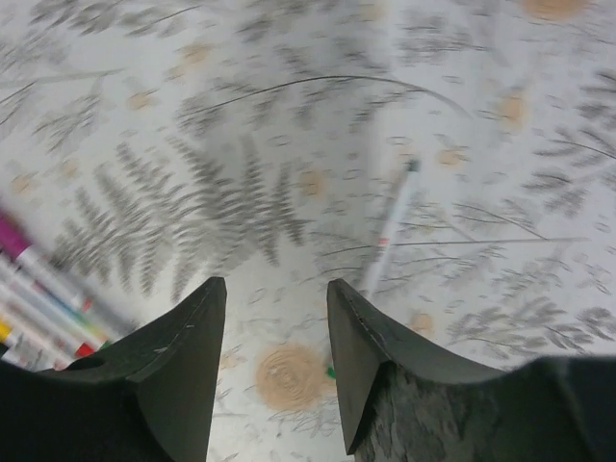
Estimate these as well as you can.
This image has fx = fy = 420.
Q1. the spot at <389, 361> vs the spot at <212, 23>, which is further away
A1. spot at <212, 23>

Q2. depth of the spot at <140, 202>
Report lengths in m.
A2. 0.239

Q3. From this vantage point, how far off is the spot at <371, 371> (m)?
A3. 0.079

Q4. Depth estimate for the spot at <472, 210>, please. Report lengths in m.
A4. 0.246

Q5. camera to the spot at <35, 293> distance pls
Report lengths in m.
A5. 0.243

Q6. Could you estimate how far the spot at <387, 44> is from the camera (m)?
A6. 0.230

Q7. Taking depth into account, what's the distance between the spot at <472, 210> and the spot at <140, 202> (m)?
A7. 0.193

